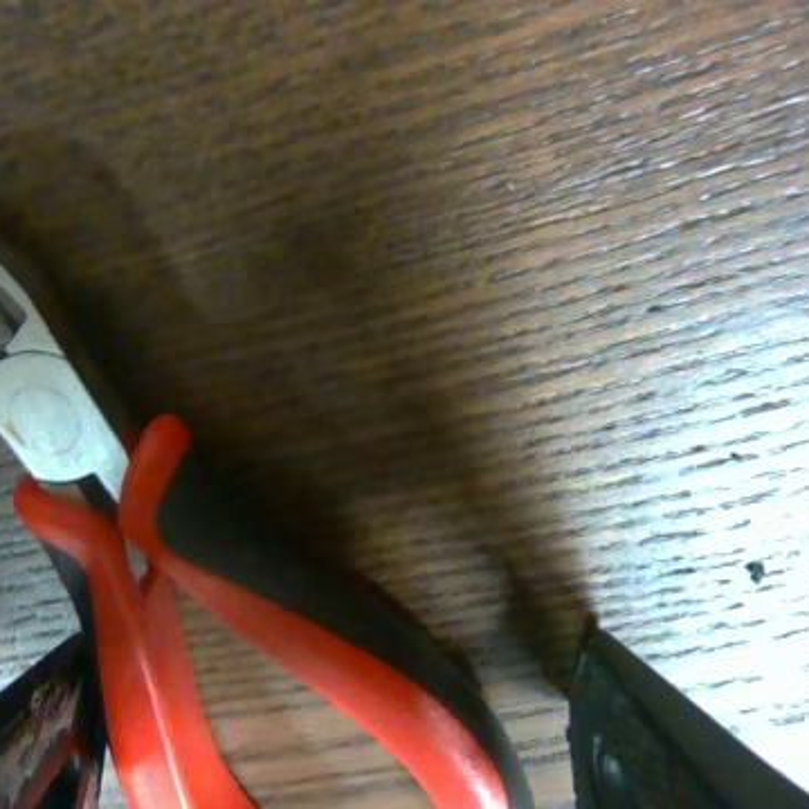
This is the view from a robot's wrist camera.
Horizontal and vertical move so the jaws point at the pliers at (183, 538)?
Shift it 0.7 inches to the left and 0.9 inches up.
How far off is the pliers at (183, 538) from whoever took this picture?
Looks like 3.2 inches.
